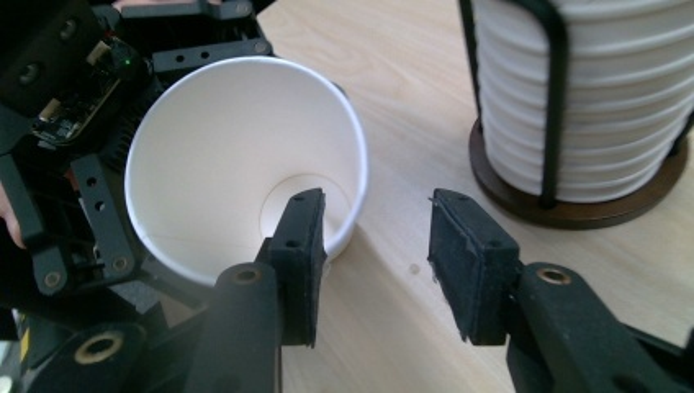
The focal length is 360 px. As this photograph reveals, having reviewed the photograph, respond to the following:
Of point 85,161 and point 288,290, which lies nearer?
point 288,290

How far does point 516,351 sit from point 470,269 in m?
0.018

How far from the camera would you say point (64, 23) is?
115 millimetres

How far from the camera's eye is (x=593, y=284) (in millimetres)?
170

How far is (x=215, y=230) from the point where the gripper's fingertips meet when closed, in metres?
0.082

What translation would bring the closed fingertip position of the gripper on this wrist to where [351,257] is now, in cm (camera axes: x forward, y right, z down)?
(11.2, -0.6, 3.2)

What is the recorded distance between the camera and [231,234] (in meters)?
0.167

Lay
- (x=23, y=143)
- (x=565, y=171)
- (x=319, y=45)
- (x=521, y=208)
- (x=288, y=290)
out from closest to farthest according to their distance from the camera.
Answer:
(x=288, y=290) → (x=23, y=143) → (x=565, y=171) → (x=521, y=208) → (x=319, y=45)

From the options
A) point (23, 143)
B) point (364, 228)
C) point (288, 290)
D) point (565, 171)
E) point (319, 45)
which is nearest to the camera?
point (288, 290)

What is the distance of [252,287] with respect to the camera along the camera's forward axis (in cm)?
6.5

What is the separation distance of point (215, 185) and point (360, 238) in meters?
0.101

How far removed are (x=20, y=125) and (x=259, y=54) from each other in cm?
8.9

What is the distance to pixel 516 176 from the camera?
0.190 metres

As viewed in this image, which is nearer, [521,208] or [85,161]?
[85,161]

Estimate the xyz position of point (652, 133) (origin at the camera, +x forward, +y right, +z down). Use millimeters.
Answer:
(143, 124, -25)

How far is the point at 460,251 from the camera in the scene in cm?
8.5

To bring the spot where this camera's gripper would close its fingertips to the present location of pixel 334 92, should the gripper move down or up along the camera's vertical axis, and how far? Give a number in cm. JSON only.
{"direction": "up", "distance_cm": 4.7}

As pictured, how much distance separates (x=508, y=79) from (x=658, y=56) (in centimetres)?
4.7

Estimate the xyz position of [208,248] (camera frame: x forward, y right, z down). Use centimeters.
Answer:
(14.8, -5.7, 2.2)

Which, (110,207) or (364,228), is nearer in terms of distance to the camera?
(110,207)

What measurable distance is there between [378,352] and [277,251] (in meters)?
0.140

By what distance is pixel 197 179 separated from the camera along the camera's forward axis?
15.4 centimetres

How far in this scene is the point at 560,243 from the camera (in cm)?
18.5

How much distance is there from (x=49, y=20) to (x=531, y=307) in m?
0.154

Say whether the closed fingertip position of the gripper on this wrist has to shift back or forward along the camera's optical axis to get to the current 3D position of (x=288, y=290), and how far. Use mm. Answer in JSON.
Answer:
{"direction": "back", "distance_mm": 39}

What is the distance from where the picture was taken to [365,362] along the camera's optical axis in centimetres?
18.7

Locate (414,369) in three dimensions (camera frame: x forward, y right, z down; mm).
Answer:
(178, 34, 87)
